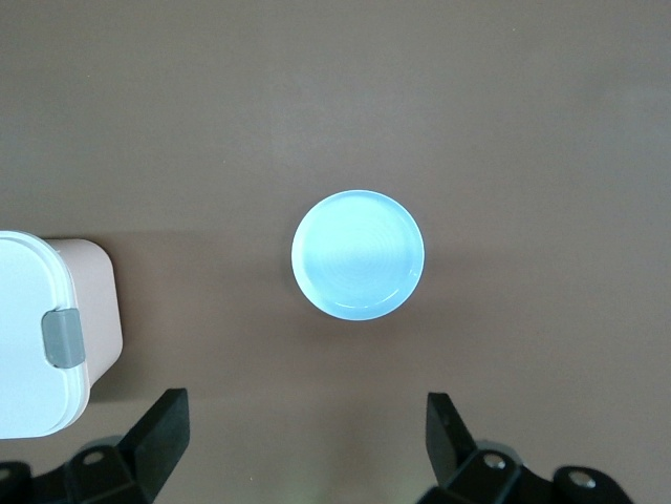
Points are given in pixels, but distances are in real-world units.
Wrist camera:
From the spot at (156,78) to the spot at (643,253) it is 72.9 centimeters.
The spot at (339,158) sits 56.2 centimeters from the camera.
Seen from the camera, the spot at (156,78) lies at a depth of 54.5 centimeters.
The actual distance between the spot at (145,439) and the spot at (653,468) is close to 81.6 centimeters.
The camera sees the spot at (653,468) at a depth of 64.0 centimeters.
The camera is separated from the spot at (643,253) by 58.3 centimeters.
